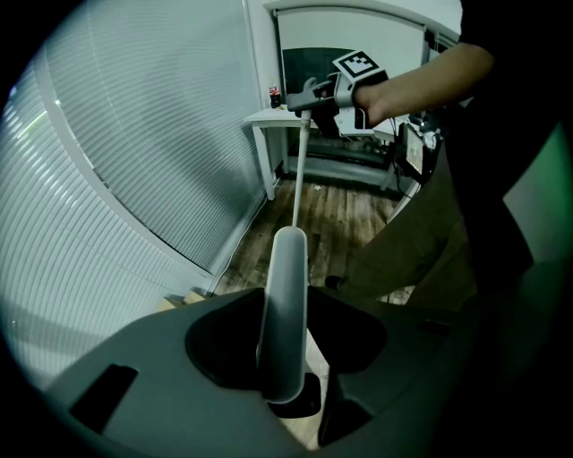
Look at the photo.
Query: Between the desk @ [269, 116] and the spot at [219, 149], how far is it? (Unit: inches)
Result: Roughly 13.7 in in a straight line.
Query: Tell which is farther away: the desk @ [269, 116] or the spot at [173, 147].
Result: The farther one is the desk @ [269, 116].
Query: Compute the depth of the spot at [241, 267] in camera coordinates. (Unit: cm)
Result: 90.2 cm, roughly.
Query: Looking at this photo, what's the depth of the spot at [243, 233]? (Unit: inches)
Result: Looks like 42.0 in.
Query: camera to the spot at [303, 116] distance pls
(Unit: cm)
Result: I'd say 23.1 cm.
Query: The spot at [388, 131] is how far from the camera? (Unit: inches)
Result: Looks like 19.8 in.
